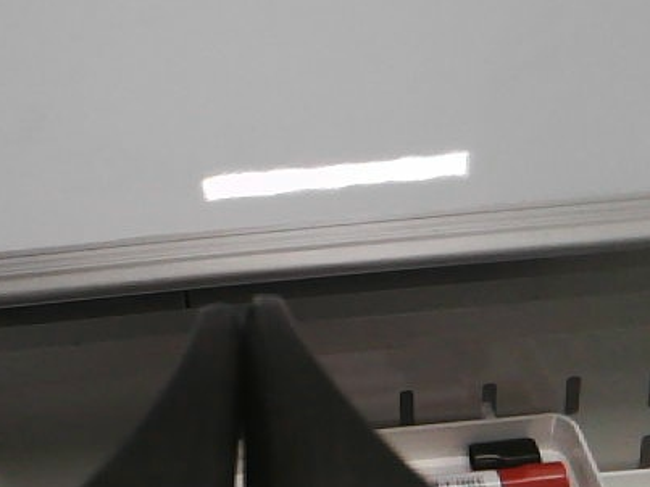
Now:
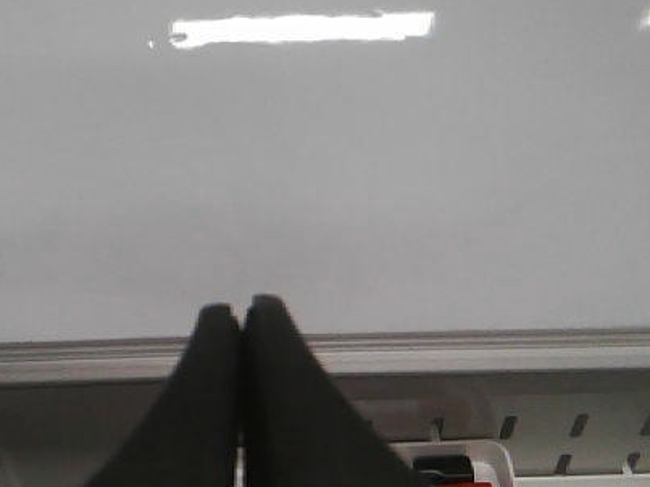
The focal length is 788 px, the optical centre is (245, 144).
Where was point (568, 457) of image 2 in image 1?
out of view
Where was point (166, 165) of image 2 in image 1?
[156, 46]
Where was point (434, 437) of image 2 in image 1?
[488, 414]
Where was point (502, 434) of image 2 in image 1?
[567, 407]
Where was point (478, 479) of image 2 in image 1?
[546, 461]
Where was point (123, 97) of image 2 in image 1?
out of view
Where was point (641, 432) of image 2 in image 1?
out of view
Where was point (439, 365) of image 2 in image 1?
[472, 247]
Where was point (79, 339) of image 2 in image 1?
[67, 246]
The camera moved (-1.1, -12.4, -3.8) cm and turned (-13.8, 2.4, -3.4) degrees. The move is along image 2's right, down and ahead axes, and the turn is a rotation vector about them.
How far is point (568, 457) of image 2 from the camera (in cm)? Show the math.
Same point in image 1: out of view, so can't triangulate
Depth by eye ≈ 46.4 cm
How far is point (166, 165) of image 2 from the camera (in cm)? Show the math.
Same point in image 1: (156, 46)
Lens distortion: small
Without the rotation = (156, 46) rotated by (13.8, -2.4, 3.4) degrees = (128, -165)
Disparity in y = -165 − 165 = -330 px
Pixels from centre = -165 − 144 = -309 px
Depth = (focal length × move down − pixels from centre × move ahead) / disparity = (788 × (-12.4) − (-309) × (-3.8)) / (-330) = (-9771.2 − 1174.2) / (-330) = -10945.4 / (-330) = 33.2 cm
